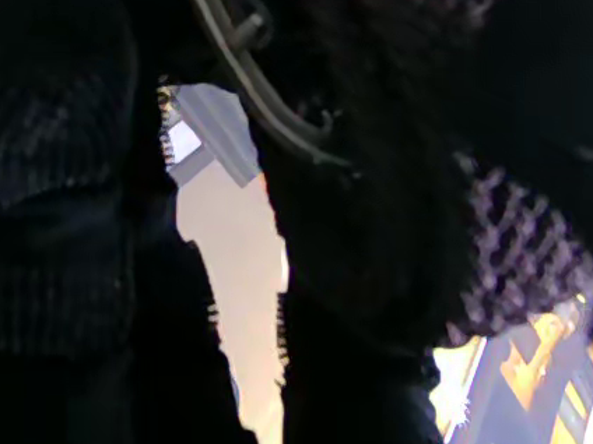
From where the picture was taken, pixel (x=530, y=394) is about 94 cm away.
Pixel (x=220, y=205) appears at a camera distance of 64 cm.
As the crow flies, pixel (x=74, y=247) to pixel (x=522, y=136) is 4 cm.
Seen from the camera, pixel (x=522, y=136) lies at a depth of 8 cm.
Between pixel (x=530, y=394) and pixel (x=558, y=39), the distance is 91 cm.
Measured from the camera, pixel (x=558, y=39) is 8 cm away.
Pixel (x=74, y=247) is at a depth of 8 cm.
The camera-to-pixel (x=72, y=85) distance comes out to 7 cm.
